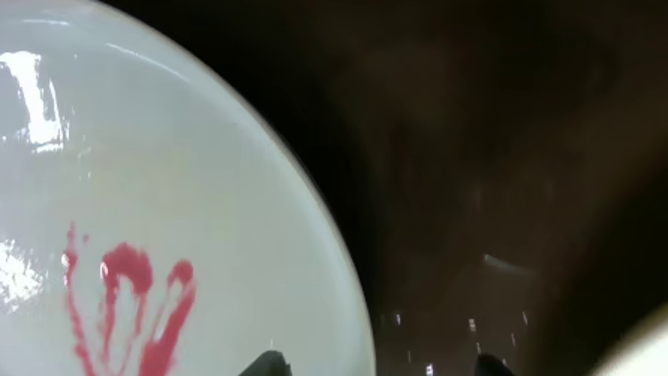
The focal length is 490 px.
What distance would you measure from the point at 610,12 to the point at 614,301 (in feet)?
0.24

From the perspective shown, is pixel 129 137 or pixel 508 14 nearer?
pixel 508 14

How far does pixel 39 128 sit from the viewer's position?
151mm

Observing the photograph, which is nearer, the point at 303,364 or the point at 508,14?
the point at 508,14

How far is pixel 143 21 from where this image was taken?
0.14m

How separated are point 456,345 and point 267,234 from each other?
0.06 meters

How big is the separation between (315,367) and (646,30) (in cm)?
12.3

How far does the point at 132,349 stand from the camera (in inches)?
6.49

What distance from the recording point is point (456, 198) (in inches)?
4.96

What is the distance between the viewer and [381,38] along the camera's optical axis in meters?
0.12

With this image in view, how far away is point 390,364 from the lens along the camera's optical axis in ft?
0.48

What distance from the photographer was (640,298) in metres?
0.12

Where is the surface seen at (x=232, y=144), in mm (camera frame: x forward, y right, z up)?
(129, -26, 11)

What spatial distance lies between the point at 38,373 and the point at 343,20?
16.9cm

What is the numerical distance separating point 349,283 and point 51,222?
100mm

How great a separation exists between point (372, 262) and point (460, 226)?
27 mm

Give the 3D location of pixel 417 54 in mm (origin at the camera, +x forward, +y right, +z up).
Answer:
(119, 21, 33)

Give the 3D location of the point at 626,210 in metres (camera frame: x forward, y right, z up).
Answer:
(0.115, 0.073, -0.006)

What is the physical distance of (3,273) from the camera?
177 mm

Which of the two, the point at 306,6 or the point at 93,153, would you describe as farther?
the point at 93,153

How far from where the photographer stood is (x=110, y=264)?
0.16m
